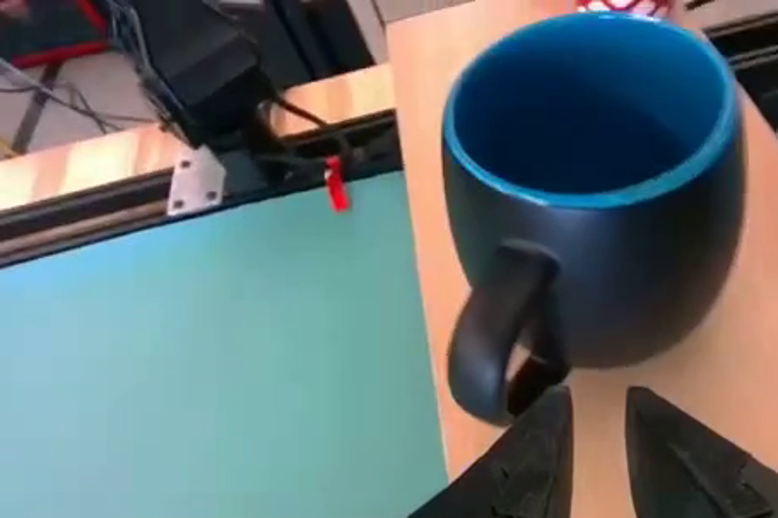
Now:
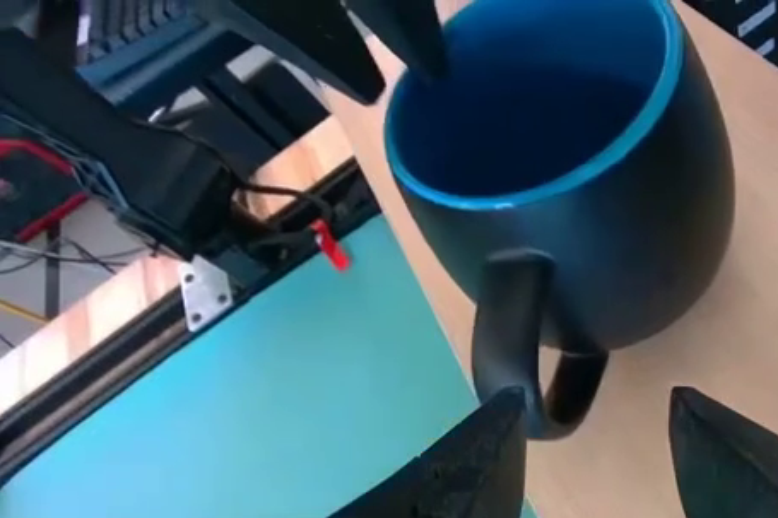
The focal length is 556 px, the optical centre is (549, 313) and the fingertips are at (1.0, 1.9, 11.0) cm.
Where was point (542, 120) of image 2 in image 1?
[585, 142]
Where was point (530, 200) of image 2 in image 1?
[556, 207]
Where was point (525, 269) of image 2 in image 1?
[531, 265]
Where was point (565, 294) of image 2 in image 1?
[556, 302]
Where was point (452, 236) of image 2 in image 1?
[473, 210]
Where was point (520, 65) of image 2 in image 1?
[584, 87]
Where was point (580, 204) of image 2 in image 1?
[598, 224]
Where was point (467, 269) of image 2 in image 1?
[476, 246]
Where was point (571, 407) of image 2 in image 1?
[523, 405]
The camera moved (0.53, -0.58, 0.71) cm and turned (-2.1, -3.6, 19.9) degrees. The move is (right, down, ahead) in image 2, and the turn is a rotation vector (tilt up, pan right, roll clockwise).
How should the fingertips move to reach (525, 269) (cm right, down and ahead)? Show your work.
Match in image 1: (531, 265)
Lens distortion: small
With the camera's turn undone = (531, 265) rotated by (2.1, 3.6, -19.9) degrees = (546, 248)
Disparity in x = 546 - 525 = 21 px
Pixels from centre = 546 - 549 = -3 px
Depth = (focal length * move right - pixels from centre * move ahead) / disparity = (556 * 0.53 - (-3) * 0.71) / 21 = (294.68 - (-2.13)) / 21 = 296.81 / 21 = 14.1 cm
Right of the camera = (x - centre x) * depth / focal length = (525 - 549) * 14.1 / 556 = -0.6 cm
Down from the camera = (y - centre y) * depth / focal length = (269 - 313) * 14.1 / 556 = -1.1 cm
From the fingertips = (right, down, depth) - fingertips = (-0.6, -1.1, 14.1) - (1.0, 1.9, 11.0) = (-1.6, -3.0, 3.1) cm
Between the fingers? no
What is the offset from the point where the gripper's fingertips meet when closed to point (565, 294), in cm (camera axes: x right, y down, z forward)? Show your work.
Match in image 1: (556, 302)
Lens distortion: small
With the camera's turn undone = (556, 302) rotated by (2.1, 3.6, -19.9) degrees = (583, 274)
Disparity in y = 274 - 294 = -20 px
Pixels from centre = 274 - 313 = -39 px
Depth = (focal length * move down - pixels from centre * move ahead) / disparity = (556 * (-0.58) - (-39) * 0.71) / (-20) = (-322.48 - (-27.69)) / (-20) = -294.79 / (-20) = 14.7 cm
Right of the camera = (x - centre x) * depth / focal length = (565 - 549) * 14.7 / 556 = 0.4 cm
Down from the camera = (y - centre y) * depth / focal length = (294 - 313) * 14.7 / 556 = -0.5 cm
From the fingertips = (right, down, depth) - fingertips = (0.4, -0.5, 14.7) - (1.0, 1.9, 11.0) = (-0.6, -2.4, 3.7) cm
Between the fingers? no
